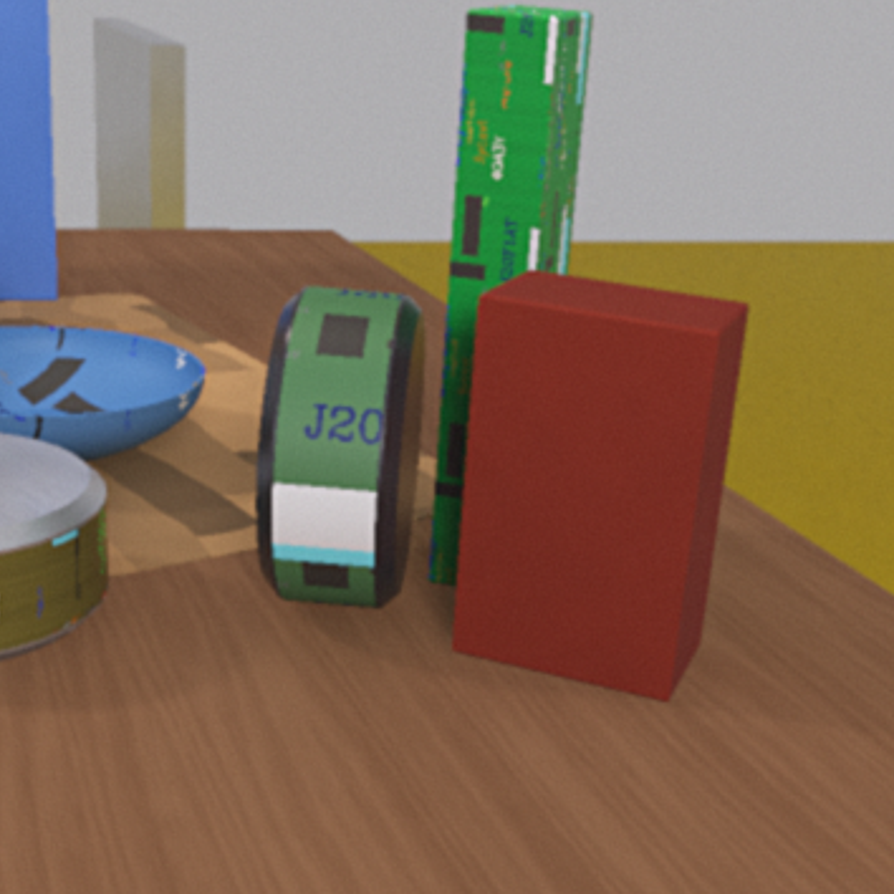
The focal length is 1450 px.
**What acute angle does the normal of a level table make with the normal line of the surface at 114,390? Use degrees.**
34

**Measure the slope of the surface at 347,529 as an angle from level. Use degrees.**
81

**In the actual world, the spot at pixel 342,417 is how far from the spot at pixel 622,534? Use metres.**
0.074

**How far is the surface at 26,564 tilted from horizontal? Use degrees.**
90

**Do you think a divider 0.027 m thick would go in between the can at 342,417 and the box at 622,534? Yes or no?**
No

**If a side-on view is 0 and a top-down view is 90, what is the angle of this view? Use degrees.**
19

